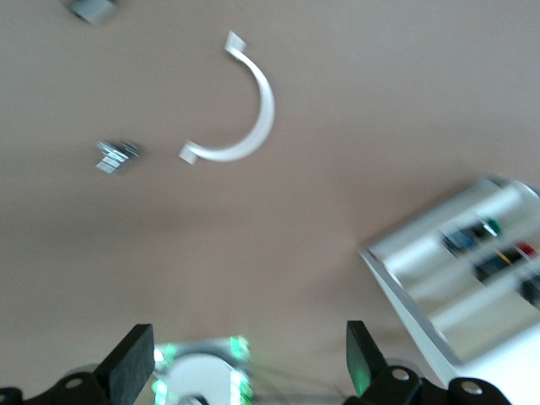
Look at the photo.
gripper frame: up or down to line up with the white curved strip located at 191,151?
It's up in the gripper's frame.

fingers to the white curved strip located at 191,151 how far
My estimate: 39.2cm.

